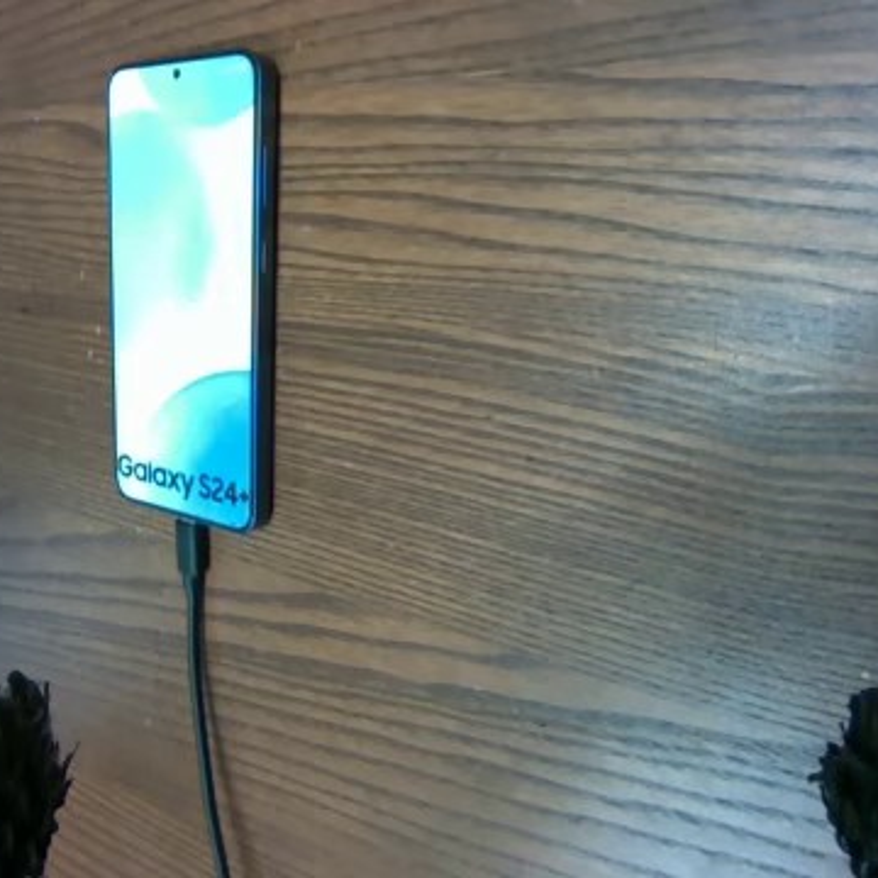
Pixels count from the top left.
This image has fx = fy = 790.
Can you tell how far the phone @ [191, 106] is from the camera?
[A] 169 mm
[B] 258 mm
[B] 258 mm
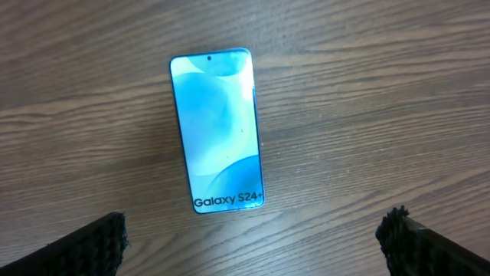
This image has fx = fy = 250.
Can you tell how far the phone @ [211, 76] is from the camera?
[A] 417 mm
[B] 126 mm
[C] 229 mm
[C] 229 mm
